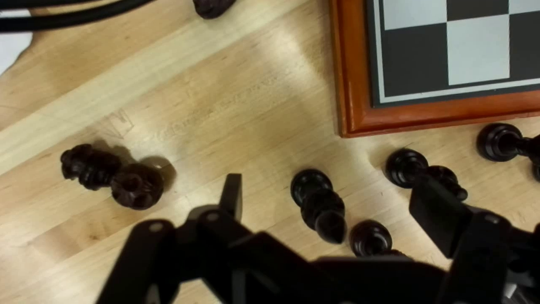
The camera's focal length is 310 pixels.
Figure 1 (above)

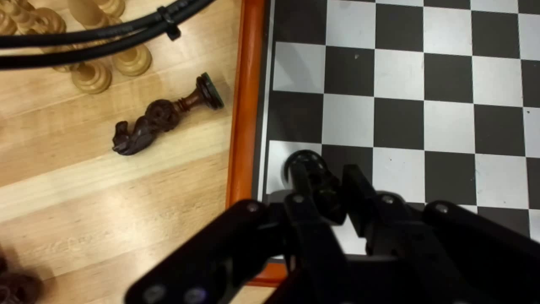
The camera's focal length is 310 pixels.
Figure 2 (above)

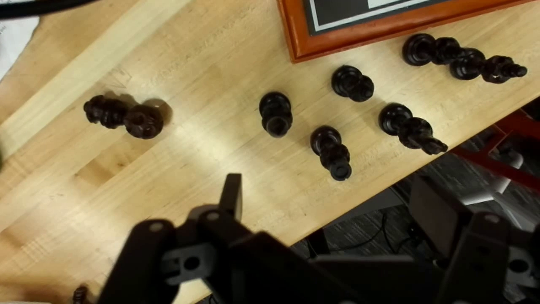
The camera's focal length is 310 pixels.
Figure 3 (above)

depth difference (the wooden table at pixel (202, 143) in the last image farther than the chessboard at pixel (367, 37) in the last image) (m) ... 0.05
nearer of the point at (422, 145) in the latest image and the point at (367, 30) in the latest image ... point at (422, 145) in the latest image
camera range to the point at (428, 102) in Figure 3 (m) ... 0.30
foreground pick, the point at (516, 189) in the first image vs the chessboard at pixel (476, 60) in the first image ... chessboard at pixel (476, 60) in the first image
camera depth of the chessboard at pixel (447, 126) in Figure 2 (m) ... 0.24
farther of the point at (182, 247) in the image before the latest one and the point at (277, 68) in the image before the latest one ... point at (277, 68) in the image before the latest one
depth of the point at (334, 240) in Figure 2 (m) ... 0.09
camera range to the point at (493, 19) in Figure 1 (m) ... 0.20
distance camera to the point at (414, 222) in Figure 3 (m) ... 1.50
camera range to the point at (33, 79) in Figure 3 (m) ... 0.29
